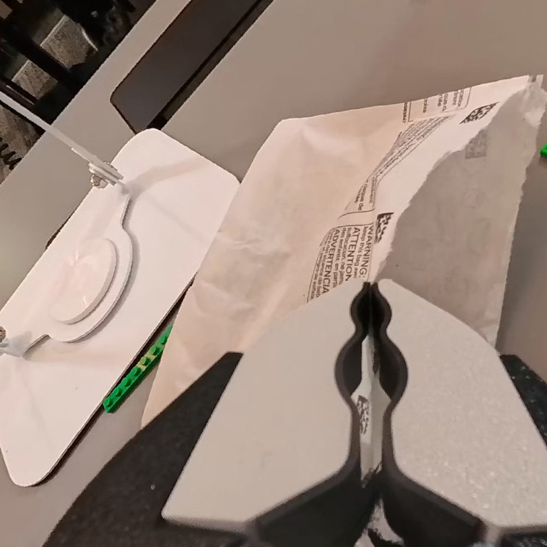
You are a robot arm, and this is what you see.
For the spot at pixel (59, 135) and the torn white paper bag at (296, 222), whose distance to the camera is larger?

The spot at pixel (59, 135)

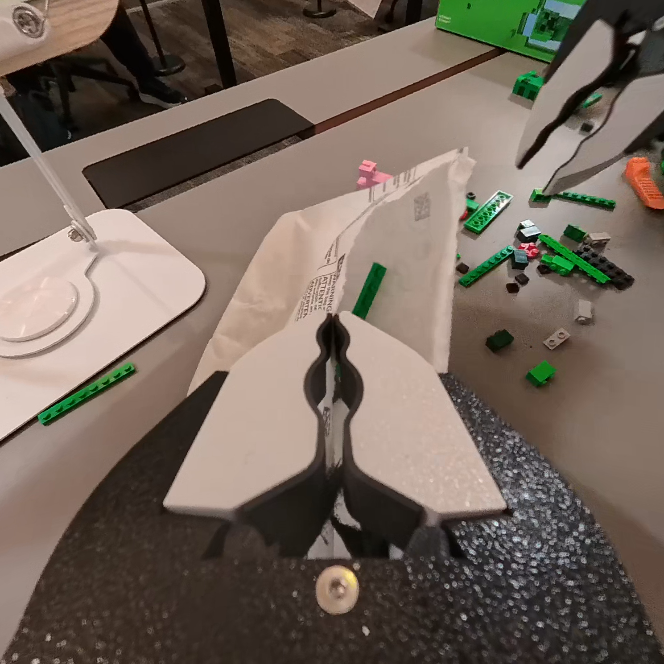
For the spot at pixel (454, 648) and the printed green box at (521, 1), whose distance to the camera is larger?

The printed green box at (521, 1)

